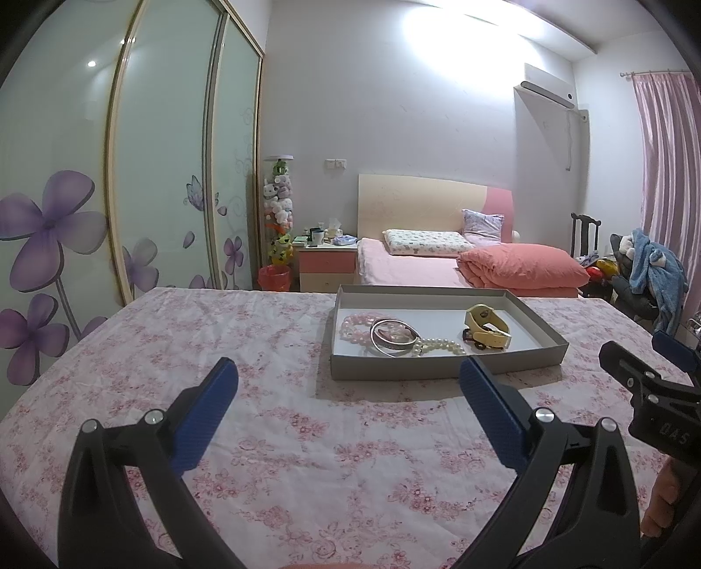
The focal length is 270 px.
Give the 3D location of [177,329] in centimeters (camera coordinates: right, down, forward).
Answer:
(-27.1, 6.9, 35.6)

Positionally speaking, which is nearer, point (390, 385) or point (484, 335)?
point (390, 385)

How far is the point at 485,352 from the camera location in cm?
32.7

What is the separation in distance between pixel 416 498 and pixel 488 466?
70 mm

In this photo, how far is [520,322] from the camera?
399 mm

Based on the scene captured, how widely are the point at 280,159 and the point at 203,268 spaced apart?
1115 millimetres

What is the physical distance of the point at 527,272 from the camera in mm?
1116

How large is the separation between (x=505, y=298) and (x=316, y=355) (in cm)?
37.2

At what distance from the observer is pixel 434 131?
1997 mm

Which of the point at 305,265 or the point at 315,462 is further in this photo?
the point at 305,265

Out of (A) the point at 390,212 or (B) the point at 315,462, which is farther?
(A) the point at 390,212

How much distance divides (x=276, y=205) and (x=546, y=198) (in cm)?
266.6

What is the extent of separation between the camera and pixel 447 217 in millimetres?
2183

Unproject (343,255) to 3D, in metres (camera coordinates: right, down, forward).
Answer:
(-0.046, -0.223, 2.012)

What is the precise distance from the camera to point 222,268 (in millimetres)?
1603

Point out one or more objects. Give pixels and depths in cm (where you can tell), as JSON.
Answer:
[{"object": "cream watch", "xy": [486, 331], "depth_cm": 33.1}, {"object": "pink bead bracelet", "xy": [356, 323]}, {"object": "flowered tablecloth", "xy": [281, 350], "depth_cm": 33.1}, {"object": "shallow grey tray", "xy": [443, 368], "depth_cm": 27.5}, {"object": "silver bangle", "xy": [394, 344]}]

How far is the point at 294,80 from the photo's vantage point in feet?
5.964

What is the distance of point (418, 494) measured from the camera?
0.153m
